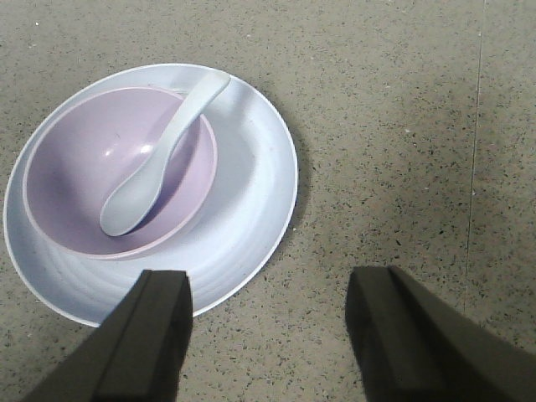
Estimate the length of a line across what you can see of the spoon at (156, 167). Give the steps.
Real size ≈ 15.1 cm
Opposite edges: (106, 233), (228, 75)
Size in pixels = √((228 - 106)² + (233 - 75)²) = 200 px
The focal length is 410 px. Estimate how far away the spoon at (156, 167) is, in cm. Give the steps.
Depth = focal length × real size / size in pixels = 410 × 15.1 / 200 = 31.0 cm
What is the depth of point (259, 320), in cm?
29.5
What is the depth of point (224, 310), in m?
0.30
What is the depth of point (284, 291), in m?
0.30
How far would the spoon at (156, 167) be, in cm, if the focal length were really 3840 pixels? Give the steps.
Depth = focal length × real size / size in pixels = 3840 × 15.1 / 200 = 289.9 cm
